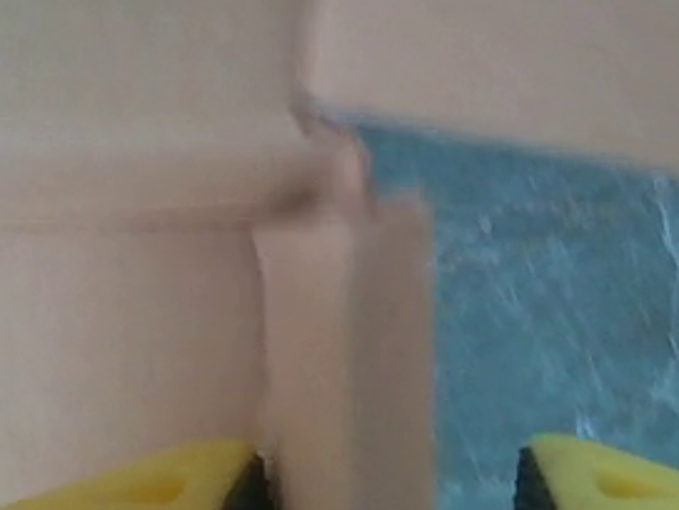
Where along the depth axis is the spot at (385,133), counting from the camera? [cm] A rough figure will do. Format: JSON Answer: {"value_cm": 23}
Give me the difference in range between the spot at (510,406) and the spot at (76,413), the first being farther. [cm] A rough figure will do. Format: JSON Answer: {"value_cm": 9}
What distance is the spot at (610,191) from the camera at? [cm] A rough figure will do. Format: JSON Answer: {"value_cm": 21}
